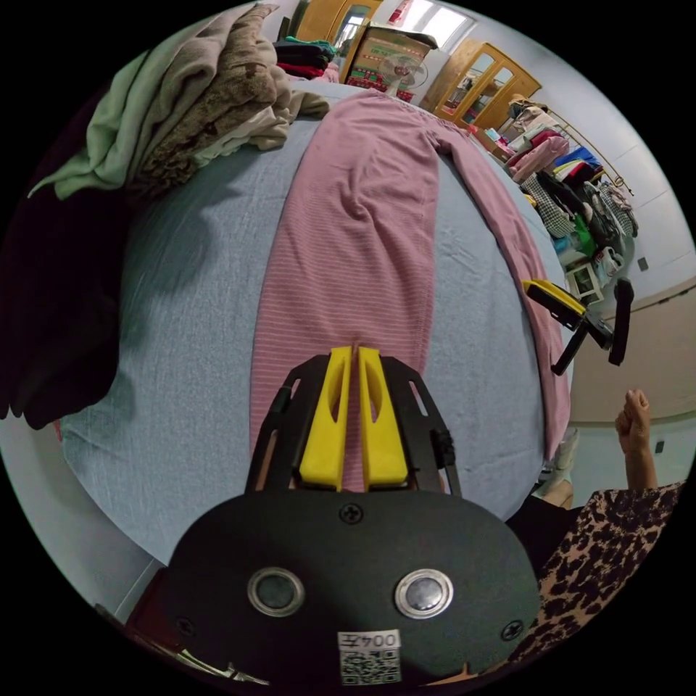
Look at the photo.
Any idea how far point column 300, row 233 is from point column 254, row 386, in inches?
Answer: around 6.2 in
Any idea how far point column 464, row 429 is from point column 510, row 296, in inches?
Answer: around 9.3 in
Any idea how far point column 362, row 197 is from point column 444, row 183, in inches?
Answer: around 8.8 in
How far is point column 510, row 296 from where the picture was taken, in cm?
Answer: around 27.2 cm
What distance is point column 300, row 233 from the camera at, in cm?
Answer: around 18.9 cm
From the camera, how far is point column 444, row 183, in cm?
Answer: around 28.5 cm
